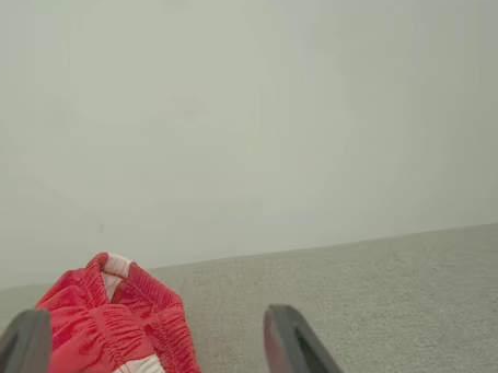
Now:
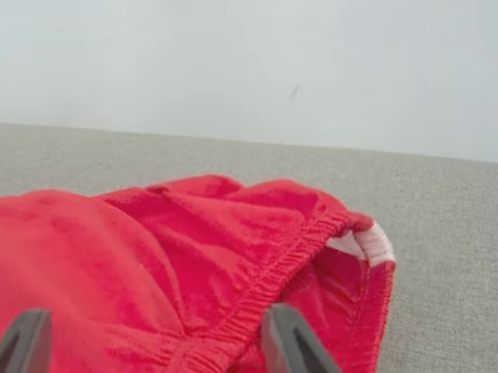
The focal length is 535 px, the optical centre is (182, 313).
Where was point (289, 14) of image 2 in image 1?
[73, 163]
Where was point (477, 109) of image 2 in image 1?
[252, 209]
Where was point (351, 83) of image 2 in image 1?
[144, 209]
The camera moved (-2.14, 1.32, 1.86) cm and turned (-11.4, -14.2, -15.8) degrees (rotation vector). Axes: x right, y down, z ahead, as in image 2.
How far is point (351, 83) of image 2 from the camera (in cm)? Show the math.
In image 1: (144, 209)
Lens distortion: small
Corrected for the turn = (144, 209) rotated by (11.4, 14.2, 15.8) degrees = (326, 102)
Disparity in x = 326 - 351 = -25 px
Pixels from centre = 326 - 182 = 144 px
Depth = (focal length * move right - pixels from centre * move ahead) / disparity = (535 * (-2.14) - 144 * 1.86) / (-25) = (-1144.9 - 267.84) / (-25) = -1412.74 / (-25) = 56.5 cm
